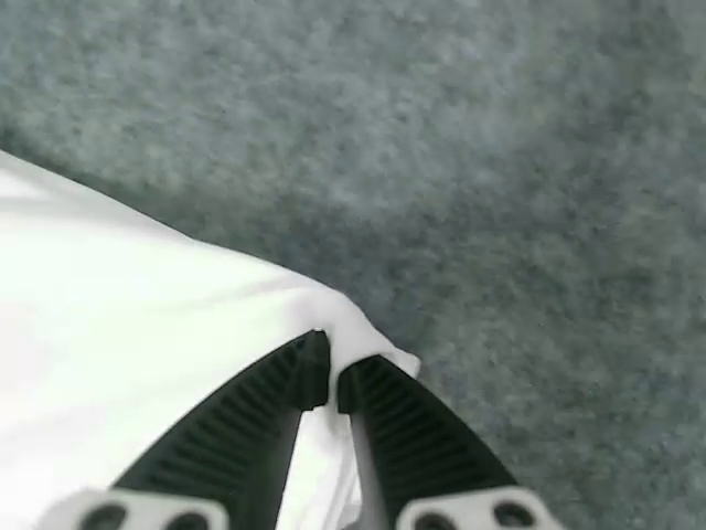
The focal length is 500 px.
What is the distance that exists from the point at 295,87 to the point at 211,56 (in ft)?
0.087

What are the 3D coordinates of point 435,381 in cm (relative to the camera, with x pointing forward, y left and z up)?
(16.9, -2.4, -4.0)

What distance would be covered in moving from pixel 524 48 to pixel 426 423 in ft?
0.400

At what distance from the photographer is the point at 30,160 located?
0.499ft

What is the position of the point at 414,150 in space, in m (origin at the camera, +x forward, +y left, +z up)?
(0.159, -0.016, 0.037)

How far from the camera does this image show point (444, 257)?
0.164 m

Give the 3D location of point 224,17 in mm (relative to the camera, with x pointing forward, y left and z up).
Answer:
(150, 42, 75)

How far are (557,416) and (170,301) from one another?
0.439 ft

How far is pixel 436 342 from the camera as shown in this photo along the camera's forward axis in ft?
0.550

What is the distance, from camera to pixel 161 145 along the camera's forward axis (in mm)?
154

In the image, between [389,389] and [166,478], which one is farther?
[389,389]

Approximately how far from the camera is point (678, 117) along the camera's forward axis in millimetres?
162

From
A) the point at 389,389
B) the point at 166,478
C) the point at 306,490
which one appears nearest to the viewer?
the point at 166,478

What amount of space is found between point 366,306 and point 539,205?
0.066 metres

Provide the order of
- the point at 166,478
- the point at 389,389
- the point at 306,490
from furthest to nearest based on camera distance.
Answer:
the point at 306,490
the point at 389,389
the point at 166,478

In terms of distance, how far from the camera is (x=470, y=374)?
170mm

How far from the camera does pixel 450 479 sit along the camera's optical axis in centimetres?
8.2

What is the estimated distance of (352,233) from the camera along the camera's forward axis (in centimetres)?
16.1

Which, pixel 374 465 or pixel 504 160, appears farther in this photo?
pixel 504 160

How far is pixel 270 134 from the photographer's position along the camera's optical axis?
156 mm

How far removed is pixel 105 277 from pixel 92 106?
2.08 inches

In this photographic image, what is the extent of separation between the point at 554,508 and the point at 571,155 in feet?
0.405

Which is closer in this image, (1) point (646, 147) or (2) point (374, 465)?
(2) point (374, 465)
